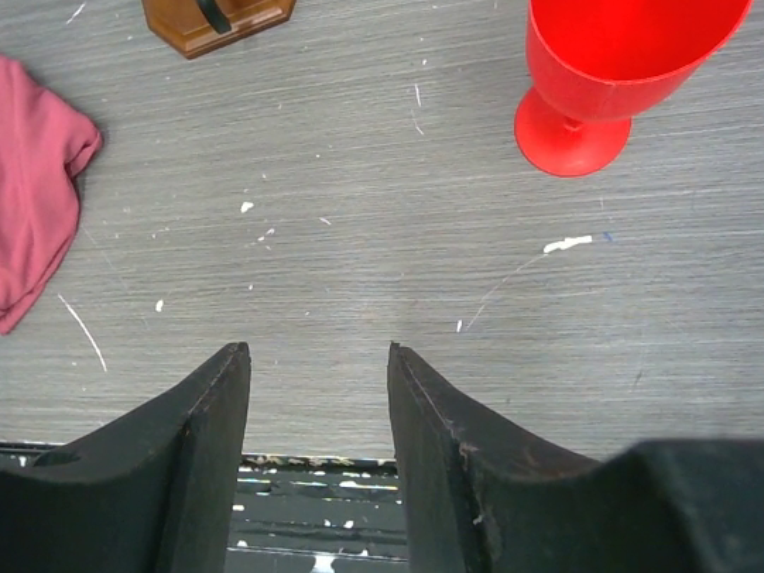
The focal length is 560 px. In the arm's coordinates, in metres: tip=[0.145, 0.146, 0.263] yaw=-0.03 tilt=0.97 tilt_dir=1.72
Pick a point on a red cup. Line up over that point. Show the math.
Red cup: at (626, 20)
Spot straight below the gripper: (415, 341)
Error right in the image ≈ 0.122 m
Error up in the image ≈ 0.169 m
Image right, in the arm's axes = (cos(yaw), sin(yaw)) = (cos(-0.03), sin(-0.03)) = (1.000, -0.030)
Image up, in the arm's axes = (-sin(yaw), cos(yaw)) = (0.030, 1.000)
Move = error right · image right + error up · image up = 0.122 · (1.000, -0.030) + 0.169 · (0.030, 1.000) = (0.127, 0.165) m
Target = tip + move = (0.145, 0.146) + (0.127, 0.165) = (0.272, 0.311) m
Length of the move = √(0.127² + 0.165²) = 0.208 m
Lined up already (within 0.02 m)? 0.208 ≥ 0.02, so no
